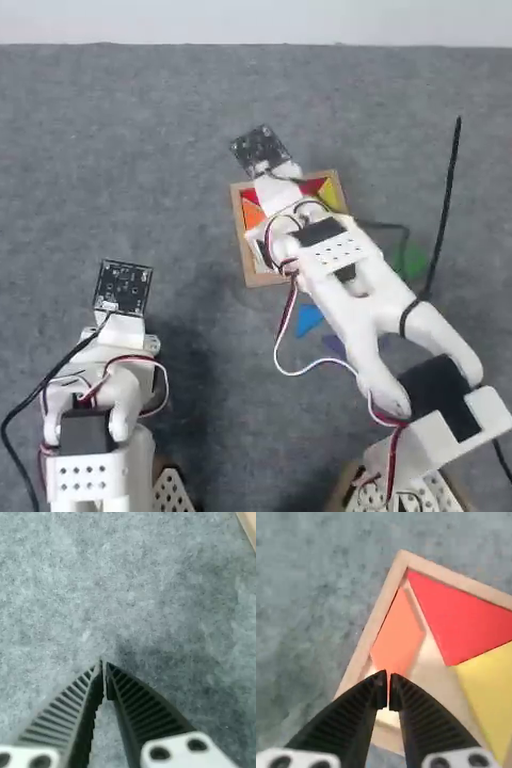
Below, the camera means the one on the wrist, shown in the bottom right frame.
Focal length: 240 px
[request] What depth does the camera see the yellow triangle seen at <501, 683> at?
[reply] around 6.1 inches
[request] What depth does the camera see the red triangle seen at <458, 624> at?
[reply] around 6.3 inches
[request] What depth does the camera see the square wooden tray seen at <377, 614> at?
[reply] around 6.5 inches
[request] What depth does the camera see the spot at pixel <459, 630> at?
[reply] around 6.3 inches
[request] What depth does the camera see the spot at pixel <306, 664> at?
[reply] around 6.6 inches
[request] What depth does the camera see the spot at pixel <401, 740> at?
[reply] around 6.2 inches
